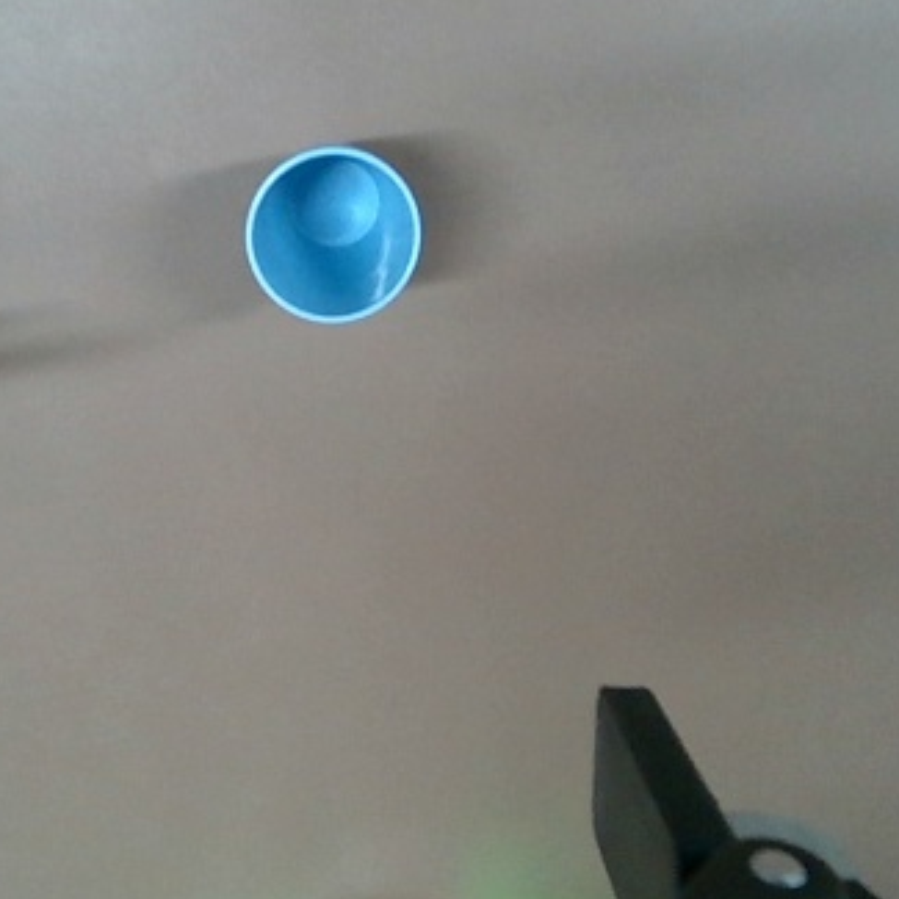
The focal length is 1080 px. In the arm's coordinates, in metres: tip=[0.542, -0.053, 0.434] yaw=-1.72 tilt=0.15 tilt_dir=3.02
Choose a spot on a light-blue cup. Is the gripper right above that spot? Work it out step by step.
Light-blue cup: pixel (330, 217)
Spot straight below the gripper: (324, 287)
Offset right in the picture: about 0.004 m
Offset up in the picture: about 0.029 m
Picture right, in the arm's axes = (cos(yaw), sin(yaw)) = (cos(-1.72), sin(-1.72)) = (-0.149, -0.989)
Picture up, in the arm's axes = (-sin(yaw), cos(yaw)) = (0.989, -0.149)
Move = offset right * picture right + offset up * picture up = 0.004 * (-0.149, -0.989) + 0.029 * (0.989, -0.149) = (0.028, -0.008) m
Target = tip + move = (0.542, -0.053) + (0.028, -0.008) = (0.570, -0.061) m
Length of the move = sqrt(0.028^2 + (-0.008)^2) = 0.029 m
Lined up (within 0.02 m)? 0.029 >= 0.02, so no
